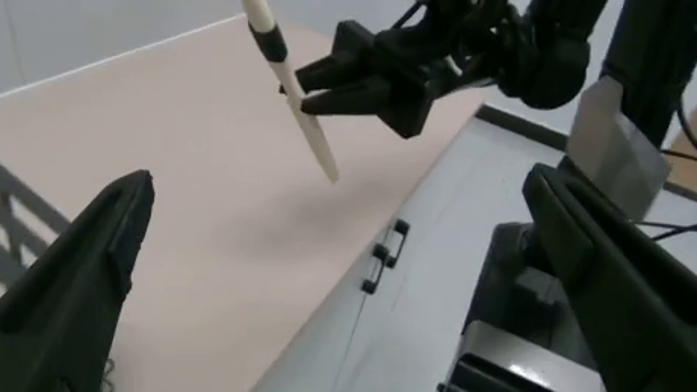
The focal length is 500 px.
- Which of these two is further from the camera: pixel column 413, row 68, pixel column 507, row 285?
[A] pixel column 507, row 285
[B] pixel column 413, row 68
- A
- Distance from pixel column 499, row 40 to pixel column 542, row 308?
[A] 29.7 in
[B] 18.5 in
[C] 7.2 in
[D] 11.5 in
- D
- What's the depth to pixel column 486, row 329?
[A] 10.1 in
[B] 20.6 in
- B
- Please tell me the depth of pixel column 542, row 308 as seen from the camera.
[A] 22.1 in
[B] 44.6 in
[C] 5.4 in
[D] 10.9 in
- A
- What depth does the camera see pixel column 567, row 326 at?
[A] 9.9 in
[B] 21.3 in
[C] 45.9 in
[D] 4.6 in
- B
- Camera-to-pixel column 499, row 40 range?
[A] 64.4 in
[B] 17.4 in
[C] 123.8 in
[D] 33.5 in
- B
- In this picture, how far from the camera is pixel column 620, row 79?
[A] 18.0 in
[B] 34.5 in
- A
